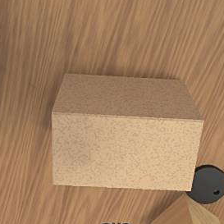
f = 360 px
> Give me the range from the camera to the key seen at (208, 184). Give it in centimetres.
About 22.6 centimeters
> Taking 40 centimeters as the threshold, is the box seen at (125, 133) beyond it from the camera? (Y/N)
N
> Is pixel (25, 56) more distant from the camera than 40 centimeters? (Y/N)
N
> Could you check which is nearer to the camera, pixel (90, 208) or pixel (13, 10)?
Pixel (13, 10)
